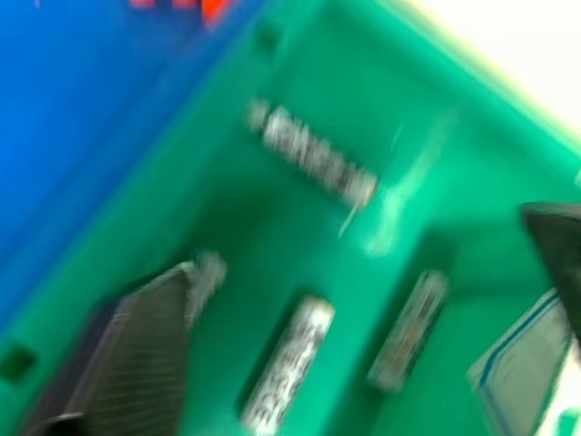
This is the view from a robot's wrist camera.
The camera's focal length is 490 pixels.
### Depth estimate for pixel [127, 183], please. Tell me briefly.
Around 0.102 metres.

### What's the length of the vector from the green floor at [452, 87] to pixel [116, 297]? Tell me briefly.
Around 0.107 metres, point to point.

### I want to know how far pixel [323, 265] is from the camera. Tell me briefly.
I'd say 0.193 metres.

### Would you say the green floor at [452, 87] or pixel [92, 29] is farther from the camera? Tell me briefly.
Pixel [92, 29], by depth.

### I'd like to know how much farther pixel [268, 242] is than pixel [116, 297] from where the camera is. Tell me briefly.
I'd say 0.108 metres.

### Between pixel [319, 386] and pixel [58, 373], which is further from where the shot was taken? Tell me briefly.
Pixel [319, 386] is further.

